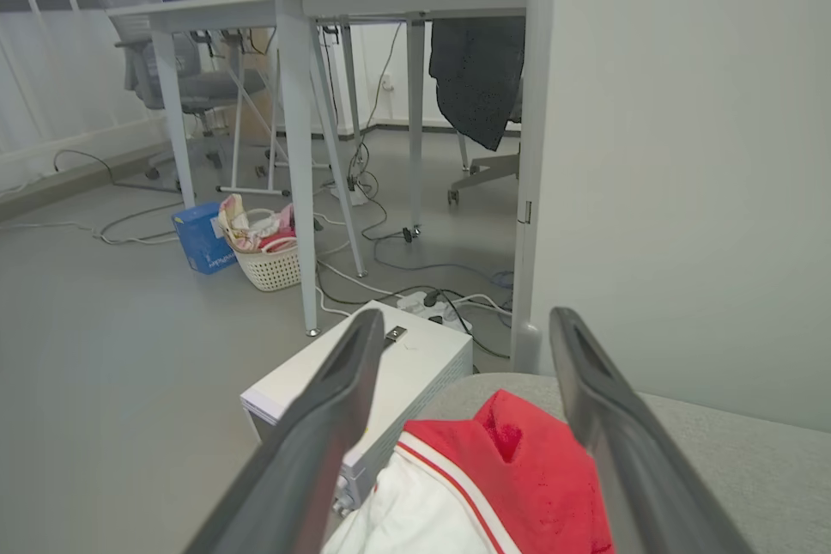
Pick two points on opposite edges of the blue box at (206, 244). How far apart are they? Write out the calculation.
True size ≈ 20.9 cm
Edges: (194, 207), (215, 270)
Size in pixels = √((215 - 194)² + (270 - 207)²) = 66 px
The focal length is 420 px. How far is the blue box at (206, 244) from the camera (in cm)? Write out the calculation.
Depth = focal length · true size / size in pixels = 420 · 20.9 / 66 = 133.0 cm
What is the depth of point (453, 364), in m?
0.75
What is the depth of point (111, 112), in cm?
223.9
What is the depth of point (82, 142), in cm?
214.8
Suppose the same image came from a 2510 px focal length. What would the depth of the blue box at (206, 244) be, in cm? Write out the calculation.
Depth = focal length · true size / size in pixels = 2510 · 20.9 / 66 = 794.8 cm
